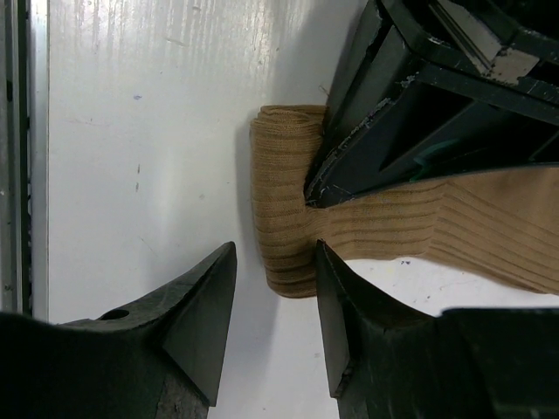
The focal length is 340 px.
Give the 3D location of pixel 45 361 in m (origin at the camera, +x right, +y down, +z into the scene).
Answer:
(-0.028, 0.018, 0.039)

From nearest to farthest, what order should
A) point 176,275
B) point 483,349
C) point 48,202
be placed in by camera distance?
point 483,349
point 48,202
point 176,275

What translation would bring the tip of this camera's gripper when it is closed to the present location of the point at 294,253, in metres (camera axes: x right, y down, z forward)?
(0.009, 0.002, 0.003)

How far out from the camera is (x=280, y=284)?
15.7 centimetres

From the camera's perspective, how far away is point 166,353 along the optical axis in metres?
0.07

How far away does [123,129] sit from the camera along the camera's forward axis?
13.9cm

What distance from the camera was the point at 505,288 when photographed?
230mm

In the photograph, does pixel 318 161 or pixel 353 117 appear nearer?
pixel 353 117

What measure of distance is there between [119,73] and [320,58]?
0.08 meters

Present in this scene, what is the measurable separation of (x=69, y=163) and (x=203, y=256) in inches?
2.70

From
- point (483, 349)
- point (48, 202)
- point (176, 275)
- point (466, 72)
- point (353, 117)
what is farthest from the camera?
point (176, 275)

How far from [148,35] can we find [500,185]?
0.621 feet

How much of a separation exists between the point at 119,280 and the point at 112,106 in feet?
0.25

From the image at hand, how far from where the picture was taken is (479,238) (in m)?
0.20

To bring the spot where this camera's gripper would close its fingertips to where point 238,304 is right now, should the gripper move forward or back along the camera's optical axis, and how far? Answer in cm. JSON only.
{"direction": "forward", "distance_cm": 2.8}

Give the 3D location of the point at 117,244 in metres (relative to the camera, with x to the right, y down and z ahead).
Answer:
(-0.075, 0.016, 0.152)

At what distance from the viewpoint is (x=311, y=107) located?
0.507 feet

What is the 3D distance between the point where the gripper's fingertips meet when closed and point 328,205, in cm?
3.1

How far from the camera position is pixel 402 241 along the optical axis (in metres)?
0.17

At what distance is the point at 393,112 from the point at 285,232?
0.07 m

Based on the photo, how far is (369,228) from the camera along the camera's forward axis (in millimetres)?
172

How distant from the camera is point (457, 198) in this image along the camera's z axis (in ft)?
0.60

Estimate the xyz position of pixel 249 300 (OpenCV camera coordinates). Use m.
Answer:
(-0.019, 0.048, 0.178)

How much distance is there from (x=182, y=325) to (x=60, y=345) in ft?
0.12

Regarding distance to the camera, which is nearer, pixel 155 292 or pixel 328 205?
pixel 155 292

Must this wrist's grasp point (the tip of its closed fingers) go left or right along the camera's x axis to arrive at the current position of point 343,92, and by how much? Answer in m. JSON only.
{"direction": "right", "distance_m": 0.027}
